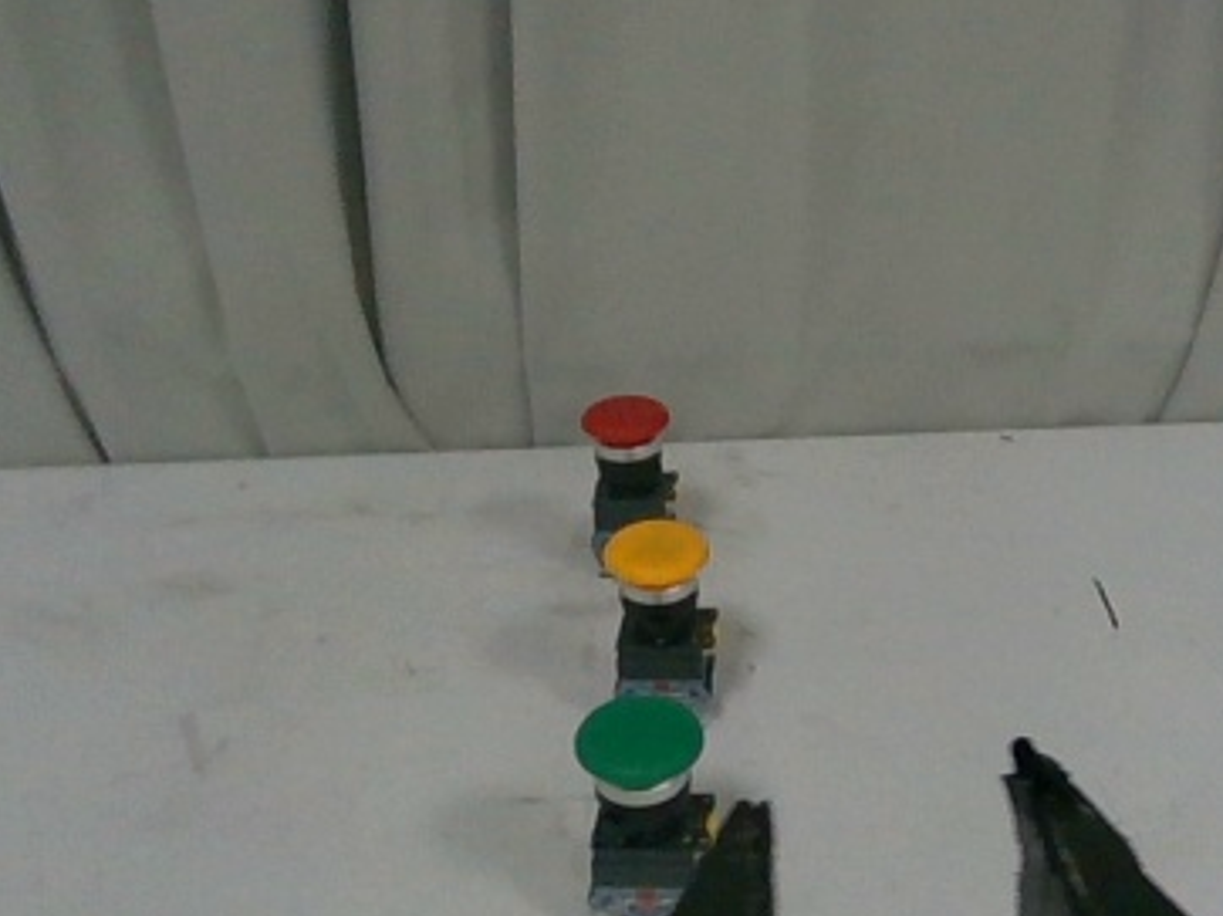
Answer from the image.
**Given a 0.071 m finger opening, is the green button seen at (636, 741) narrow enough?
(A) Yes (B) No**
(A) Yes

**In screen terms, is the green button seen at (636, 741) up or down from the yellow button seen at (650, 556)?
(A) up (B) down**
(B) down

**Does sliding the red button seen at (619, 420) across to the green button seen at (636, 741) bring it closer to the camera or take it farther from the camera?
(A) farther (B) closer**
(B) closer

**For moving the red button seen at (619, 420) to the green button seen at (636, 741), state the direction in the image: up or down.
(A) down (B) up**
(A) down

